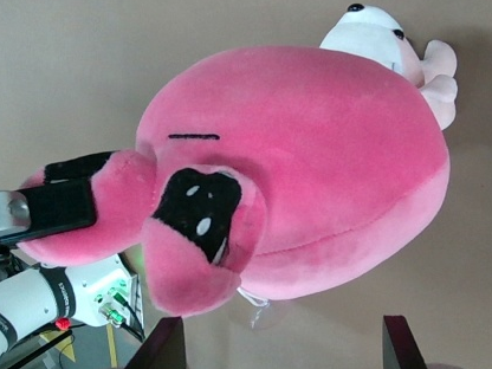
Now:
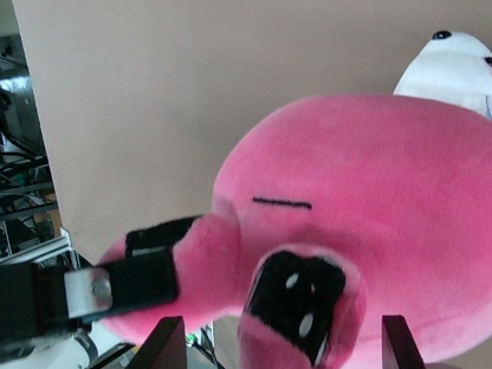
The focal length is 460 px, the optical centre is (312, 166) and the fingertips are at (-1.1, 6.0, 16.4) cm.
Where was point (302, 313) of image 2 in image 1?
[200, 216]
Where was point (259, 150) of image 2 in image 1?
[176, 93]
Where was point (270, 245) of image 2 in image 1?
[178, 168]
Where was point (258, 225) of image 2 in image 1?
[172, 158]
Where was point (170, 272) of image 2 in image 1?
[88, 198]
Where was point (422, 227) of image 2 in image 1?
[317, 153]
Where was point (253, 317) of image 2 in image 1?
[155, 219]
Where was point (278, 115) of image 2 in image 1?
[196, 65]
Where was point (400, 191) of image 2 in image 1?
[298, 121]
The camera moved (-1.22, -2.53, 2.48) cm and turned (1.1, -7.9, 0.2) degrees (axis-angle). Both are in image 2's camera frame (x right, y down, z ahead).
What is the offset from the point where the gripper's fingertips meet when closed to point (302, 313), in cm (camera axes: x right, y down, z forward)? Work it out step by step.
Same point in image 1: (200, 216)
Lens distortion: small
Without the rotation = (200, 216) rotated by (-1.1, 7.9, -0.2) degrees = (265, 224)
Shift in y = 224 - 313 = -89 px
Pixels from centre = 224 - 166 = 58 px
Depth = (focal length * move down - pixels from centre * move ahead) / shift = (460 * (-2.53) - 58 * 2.48) / (-89) = (-1163.8 - 143.84) / (-89) = -1307.64 / (-89) = 14.7 cm
Right of the camera = (x - centre x) * depth / focal length = (302 - 312) * 14.7 / 460 = -0.3 cm
Down from the camera = (y - centre y) * depth / focal length = (313 - 166) * 14.7 / 460 = 4.7 cm
Offset = (right, down, depth) - fingertips = (-0.3, 4.7, 14.7) - (-1.1, 6.0, 16.4) = (0.8, -1.3, -1.7) cm
Would closing now pinch that exact spot? maybe
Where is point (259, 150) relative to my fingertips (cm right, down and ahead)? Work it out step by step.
Same point in image 1: (176, 93)
Lens distortion: small
Without the rotation = (176, 93) rotated by (-1.1, 7.9, -0.2) degrees = (243, 104)
Shift in y = 104 - 150 = -46 px
Pixels from centre = 104 - 166 = -62 px
Depth = (focal length * move down - pixels from centre * move ahead) / shift = (460 * (-2.53) - (-62) * 2.48) / (-46) = (-1163.8 - (-153.76)) / (-46) = -1010.04 / (-46) = 22.0 cm
Right of the camera = (x - centre x) * depth / focal length = (259 - 312) * 22.0 / 460 = -2.5 cm
Down from the camera = (y - centre y) * depth / focal length = (150 - 166) * 22.0 / 460 = -0.8 cm
Offset = (right, down, depth) - fingertips = (-2.5, -0.8, 22.0) - (-1.1, 6.0, 16.4) = (-1.4, -6.8, 5.6) cm
Would closing now pinch that exact spot? no
